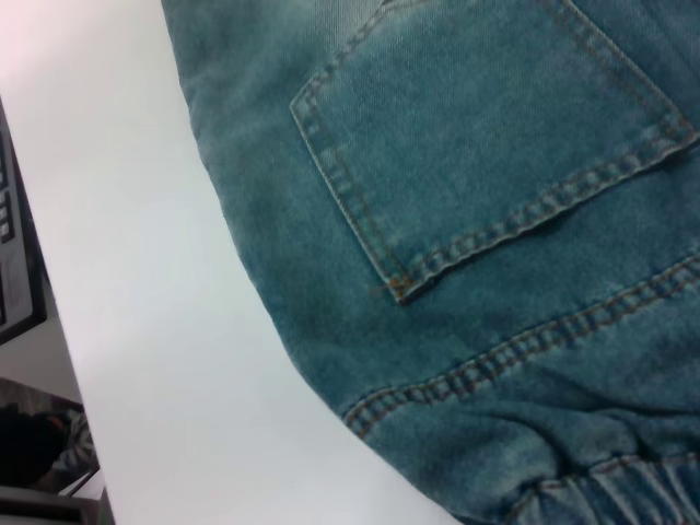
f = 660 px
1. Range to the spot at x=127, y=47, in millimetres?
About 369 mm
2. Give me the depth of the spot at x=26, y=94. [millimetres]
About 384 mm
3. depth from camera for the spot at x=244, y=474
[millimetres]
About 241 mm
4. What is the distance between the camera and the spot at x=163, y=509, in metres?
About 0.247 m
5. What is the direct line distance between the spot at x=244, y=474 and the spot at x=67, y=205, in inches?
About 6.8 in
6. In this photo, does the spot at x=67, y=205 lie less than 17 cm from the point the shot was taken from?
No
